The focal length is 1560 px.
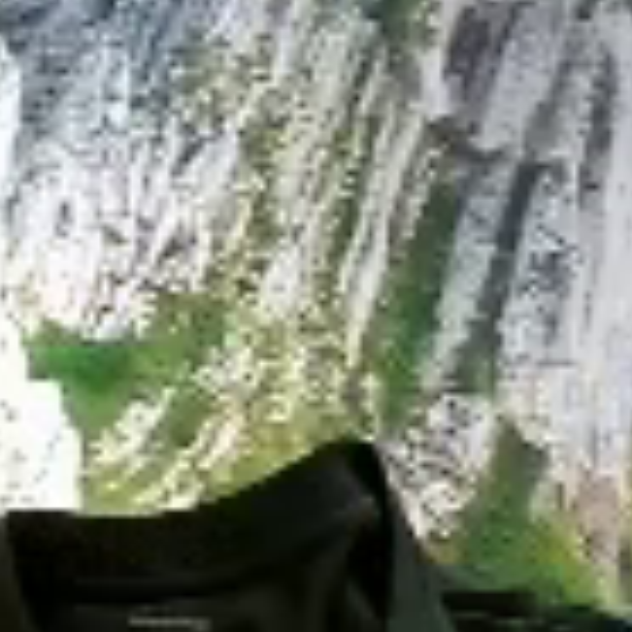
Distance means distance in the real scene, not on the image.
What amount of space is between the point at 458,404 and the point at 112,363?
168 millimetres

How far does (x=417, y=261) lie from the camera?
2.331 feet

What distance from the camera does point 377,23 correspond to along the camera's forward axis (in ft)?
2.39

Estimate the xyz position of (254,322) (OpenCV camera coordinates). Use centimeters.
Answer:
(-2.6, 0.3, 65.9)

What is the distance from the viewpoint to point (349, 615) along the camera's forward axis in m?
0.55

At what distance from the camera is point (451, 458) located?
693mm

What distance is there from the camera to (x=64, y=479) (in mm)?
596

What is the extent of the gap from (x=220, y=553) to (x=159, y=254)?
0.14 meters

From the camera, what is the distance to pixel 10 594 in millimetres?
535

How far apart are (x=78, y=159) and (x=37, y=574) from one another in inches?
6.84

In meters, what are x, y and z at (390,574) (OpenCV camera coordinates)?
(0.027, 0.093, 0.556)

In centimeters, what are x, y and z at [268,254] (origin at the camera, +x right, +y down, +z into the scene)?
(-2.0, -2.6, 67.2)

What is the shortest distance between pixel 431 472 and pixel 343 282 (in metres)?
0.09

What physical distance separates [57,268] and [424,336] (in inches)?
6.87

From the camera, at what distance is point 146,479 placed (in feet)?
2.02

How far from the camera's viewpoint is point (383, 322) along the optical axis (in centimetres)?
69.4

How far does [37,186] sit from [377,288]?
0.526 ft

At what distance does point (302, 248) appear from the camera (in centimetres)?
68.2
